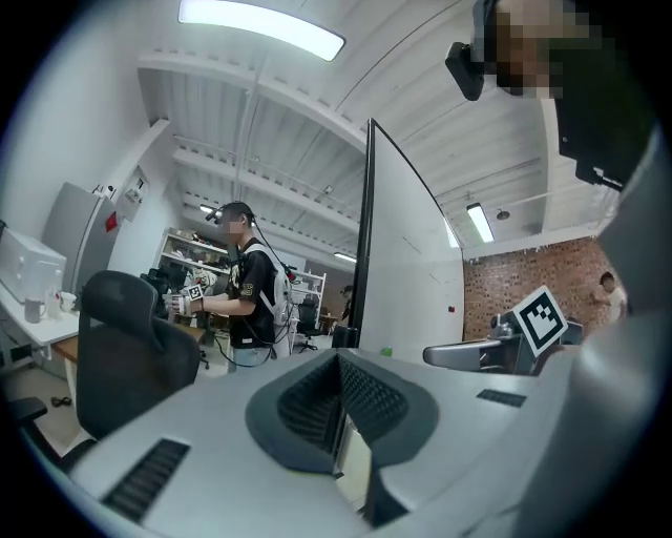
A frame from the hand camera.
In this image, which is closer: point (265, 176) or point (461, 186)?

point (461, 186)

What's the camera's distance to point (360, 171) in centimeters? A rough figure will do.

214

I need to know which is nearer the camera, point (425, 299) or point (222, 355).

point (425, 299)

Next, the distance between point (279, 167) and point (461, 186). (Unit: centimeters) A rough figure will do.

288

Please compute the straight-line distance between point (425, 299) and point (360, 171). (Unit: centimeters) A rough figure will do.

229

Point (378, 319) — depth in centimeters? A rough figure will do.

29

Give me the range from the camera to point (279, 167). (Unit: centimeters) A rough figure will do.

221

